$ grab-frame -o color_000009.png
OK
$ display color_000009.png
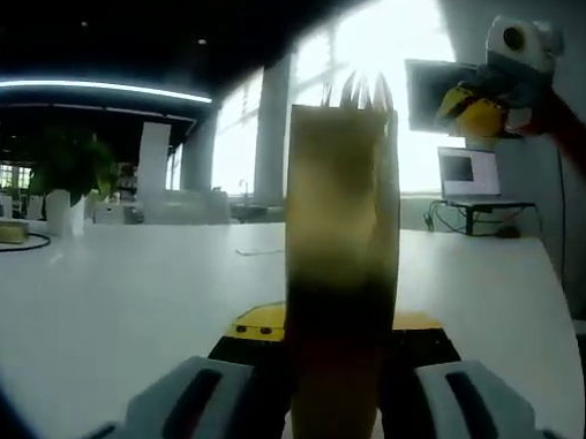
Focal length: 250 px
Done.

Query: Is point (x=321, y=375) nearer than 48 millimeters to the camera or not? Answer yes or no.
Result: no
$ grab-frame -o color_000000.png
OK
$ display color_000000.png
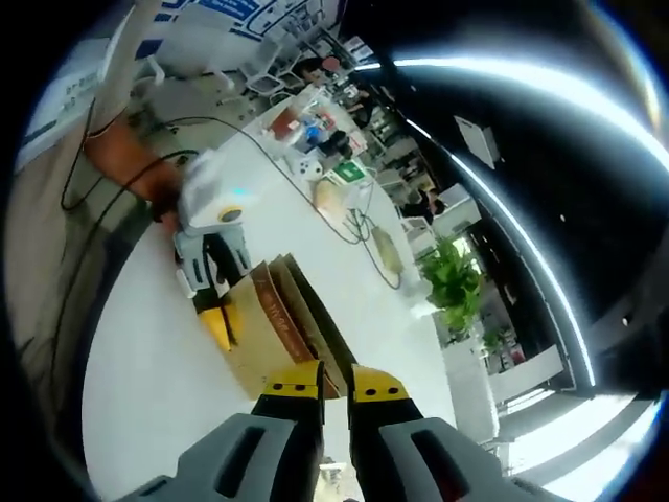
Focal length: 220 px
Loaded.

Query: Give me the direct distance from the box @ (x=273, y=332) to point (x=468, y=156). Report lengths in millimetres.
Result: 5061
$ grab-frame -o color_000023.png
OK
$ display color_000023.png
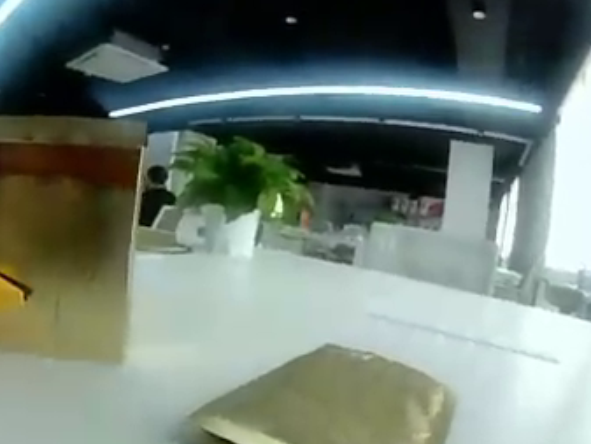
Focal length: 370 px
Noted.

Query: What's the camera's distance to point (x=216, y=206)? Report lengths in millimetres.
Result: 933
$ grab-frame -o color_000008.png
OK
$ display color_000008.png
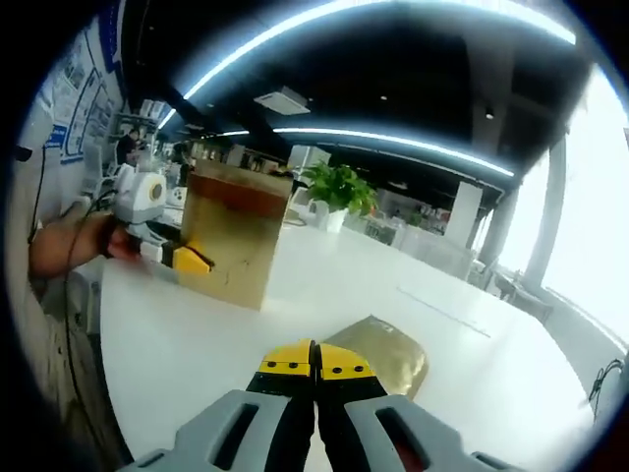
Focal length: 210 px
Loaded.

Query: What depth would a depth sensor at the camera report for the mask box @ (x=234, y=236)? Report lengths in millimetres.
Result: 224
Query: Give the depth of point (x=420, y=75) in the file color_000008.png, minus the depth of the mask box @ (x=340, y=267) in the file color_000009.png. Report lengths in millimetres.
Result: 1715
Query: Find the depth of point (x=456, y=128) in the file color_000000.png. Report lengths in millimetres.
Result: 3594
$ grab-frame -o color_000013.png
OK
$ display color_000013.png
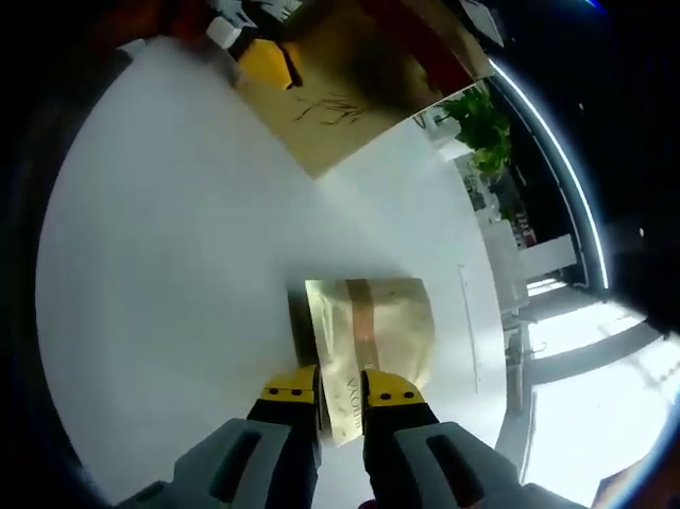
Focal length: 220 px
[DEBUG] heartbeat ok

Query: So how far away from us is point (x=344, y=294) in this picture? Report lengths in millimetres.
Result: 151
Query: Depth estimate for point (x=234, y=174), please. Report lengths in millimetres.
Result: 130
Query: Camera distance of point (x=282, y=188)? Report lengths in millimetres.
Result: 158
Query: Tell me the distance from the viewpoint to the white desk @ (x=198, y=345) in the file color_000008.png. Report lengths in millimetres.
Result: 161
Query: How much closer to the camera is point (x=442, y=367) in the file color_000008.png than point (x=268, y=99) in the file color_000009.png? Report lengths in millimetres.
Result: 2734
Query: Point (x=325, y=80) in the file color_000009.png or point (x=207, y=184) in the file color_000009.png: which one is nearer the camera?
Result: point (x=325, y=80) in the file color_000009.png
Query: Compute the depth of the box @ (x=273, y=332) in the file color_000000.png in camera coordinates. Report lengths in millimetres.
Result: 168
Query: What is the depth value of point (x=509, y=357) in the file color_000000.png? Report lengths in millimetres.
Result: 3670
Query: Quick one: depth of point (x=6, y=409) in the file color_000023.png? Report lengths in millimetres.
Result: 134
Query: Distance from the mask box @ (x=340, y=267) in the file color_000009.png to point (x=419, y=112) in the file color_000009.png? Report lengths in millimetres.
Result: 1145
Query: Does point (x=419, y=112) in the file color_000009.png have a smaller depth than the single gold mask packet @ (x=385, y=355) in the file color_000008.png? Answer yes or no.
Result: no
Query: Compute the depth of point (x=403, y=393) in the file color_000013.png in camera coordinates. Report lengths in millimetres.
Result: 81
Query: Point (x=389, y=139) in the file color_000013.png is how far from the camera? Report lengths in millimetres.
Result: 362
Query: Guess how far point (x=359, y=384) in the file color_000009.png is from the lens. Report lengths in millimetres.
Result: 71
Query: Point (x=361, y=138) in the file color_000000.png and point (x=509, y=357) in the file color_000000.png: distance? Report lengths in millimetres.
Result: 5357
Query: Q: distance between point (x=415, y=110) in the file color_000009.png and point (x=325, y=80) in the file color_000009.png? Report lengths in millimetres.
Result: 1585
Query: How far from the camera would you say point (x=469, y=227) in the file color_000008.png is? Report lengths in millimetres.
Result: 4216
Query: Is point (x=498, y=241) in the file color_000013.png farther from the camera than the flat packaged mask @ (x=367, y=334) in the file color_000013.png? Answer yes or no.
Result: yes
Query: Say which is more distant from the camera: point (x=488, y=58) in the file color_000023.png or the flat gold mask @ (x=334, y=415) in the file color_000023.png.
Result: point (x=488, y=58) in the file color_000023.png
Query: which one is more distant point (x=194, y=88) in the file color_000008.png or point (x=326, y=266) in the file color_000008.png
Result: point (x=194, y=88) in the file color_000008.png
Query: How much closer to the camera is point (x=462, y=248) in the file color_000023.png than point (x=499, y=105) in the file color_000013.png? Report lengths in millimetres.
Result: 2306
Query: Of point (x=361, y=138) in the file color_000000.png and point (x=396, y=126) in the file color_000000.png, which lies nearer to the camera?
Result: point (x=361, y=138) in the file color_000000.png
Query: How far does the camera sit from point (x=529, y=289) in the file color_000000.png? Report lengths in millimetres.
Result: 3621
